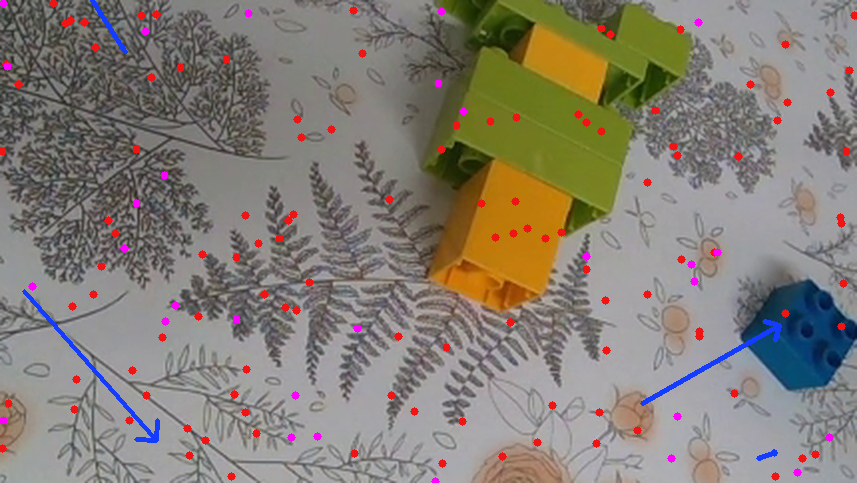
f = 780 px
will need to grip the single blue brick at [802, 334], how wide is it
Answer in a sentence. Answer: The physical width of the single blue brick at [802, 334] comes out to 1.5 inches.
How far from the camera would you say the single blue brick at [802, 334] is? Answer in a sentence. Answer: From the viewpoint of this photo, the single blue brick at [802, 334] is 12.2 inches away.
